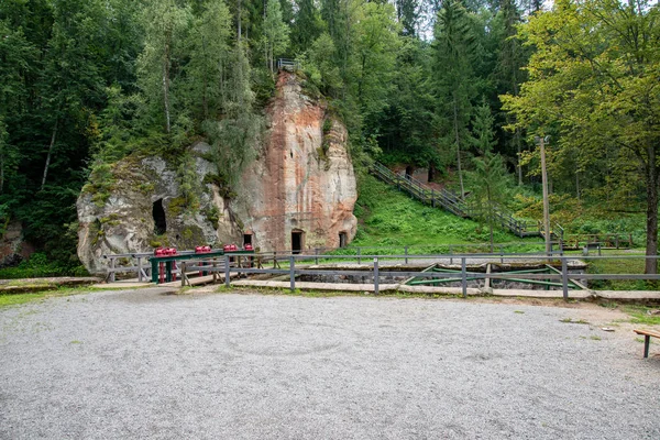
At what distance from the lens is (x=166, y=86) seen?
2383 centimetres

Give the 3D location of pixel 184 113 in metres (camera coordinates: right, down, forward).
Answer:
(-9.68, -7.05, 24.02)

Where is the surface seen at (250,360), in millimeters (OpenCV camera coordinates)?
(-1157, 2035, 5246)

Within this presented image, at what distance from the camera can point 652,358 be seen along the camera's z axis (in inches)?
201

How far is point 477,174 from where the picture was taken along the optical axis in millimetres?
25531

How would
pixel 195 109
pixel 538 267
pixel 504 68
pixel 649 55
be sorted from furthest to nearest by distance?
1. pixel 504 68
2. pixel 195 109
3. pixel 538 267
4. pixel 649 55

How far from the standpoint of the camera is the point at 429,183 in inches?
1544

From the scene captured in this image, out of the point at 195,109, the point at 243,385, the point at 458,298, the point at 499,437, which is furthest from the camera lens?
the point at 195,109

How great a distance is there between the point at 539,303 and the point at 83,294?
45.5 feet

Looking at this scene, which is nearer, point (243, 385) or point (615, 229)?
point (243, 385)

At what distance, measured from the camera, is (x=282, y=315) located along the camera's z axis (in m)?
8.20

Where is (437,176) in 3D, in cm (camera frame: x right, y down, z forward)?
(1194, -484, 4025)

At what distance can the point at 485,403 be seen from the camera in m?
3.83

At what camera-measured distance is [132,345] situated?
237 inches

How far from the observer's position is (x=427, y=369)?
189 inches

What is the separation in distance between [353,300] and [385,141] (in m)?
34.3

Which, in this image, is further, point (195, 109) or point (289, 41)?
point (289, 41)

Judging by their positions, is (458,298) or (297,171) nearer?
(458,298)

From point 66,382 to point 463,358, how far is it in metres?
5.29

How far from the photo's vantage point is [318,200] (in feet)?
87.2

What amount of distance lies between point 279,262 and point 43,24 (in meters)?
32.2

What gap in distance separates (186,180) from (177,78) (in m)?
9.76

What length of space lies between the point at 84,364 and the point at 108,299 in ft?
20.8
